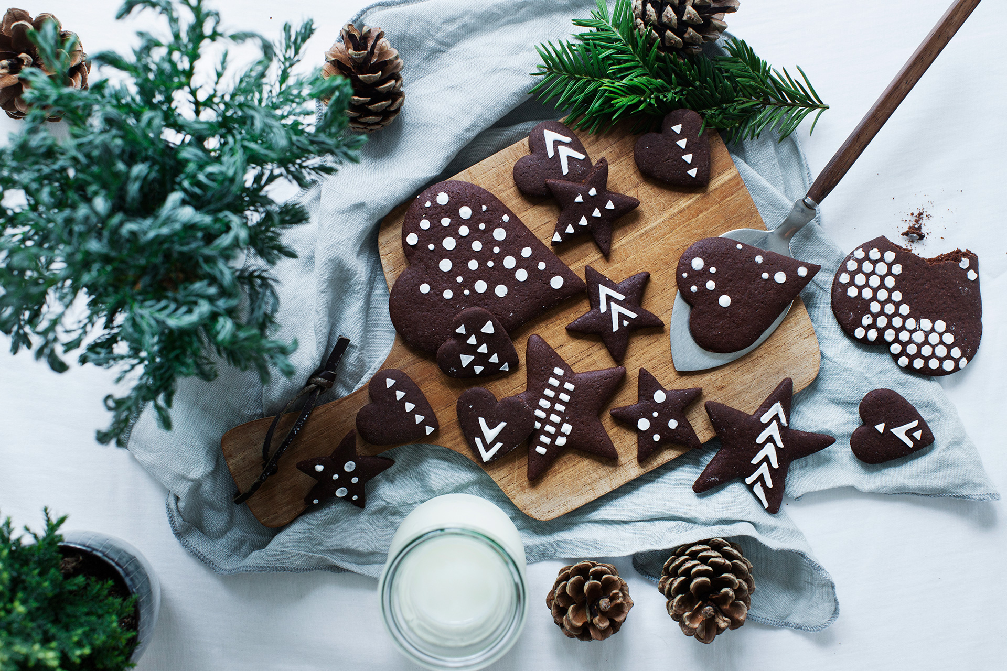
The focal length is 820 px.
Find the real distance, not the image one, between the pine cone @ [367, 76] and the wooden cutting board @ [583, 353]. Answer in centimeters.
roughly 21.7 centimeters
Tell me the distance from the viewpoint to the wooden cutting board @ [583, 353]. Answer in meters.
roughly 0.526 meters
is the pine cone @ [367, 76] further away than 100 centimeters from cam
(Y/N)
N
